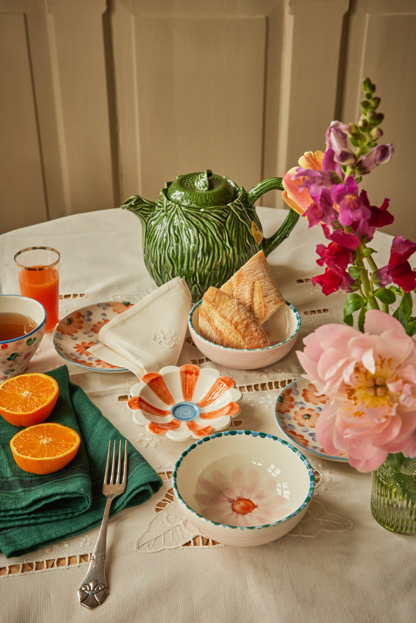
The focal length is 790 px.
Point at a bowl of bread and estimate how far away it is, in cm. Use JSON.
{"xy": [244, 319], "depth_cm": 91.3}
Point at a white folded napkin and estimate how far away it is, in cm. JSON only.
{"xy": [148, 330], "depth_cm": 95.0}
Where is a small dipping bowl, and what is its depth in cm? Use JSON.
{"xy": [243, 486], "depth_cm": 75.4}
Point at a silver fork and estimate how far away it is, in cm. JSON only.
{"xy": [98, 556], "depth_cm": 69.3}
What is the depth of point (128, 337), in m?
0.937
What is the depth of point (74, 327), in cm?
99.5
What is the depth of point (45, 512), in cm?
73.1
